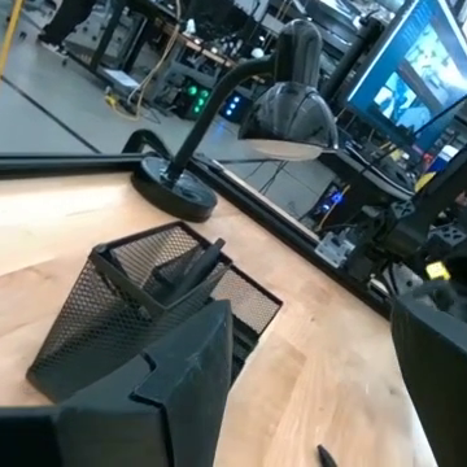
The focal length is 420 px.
The gap between the jaw tips and the black desk lamp is about forty-one centimetres.
